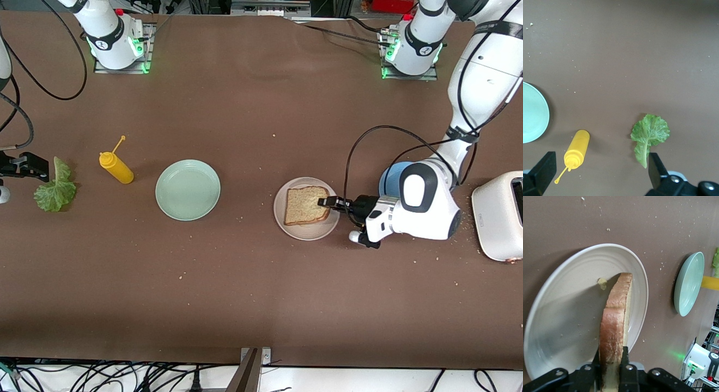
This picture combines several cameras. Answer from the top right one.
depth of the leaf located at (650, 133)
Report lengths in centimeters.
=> 50.4 cm
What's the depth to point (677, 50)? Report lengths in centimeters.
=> 48.1 cm
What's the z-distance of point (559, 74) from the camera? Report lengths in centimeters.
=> 47.1 cm
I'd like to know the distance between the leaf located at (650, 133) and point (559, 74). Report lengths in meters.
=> 0.336 m
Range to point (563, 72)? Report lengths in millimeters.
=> 471 mm
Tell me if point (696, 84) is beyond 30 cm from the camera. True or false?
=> True
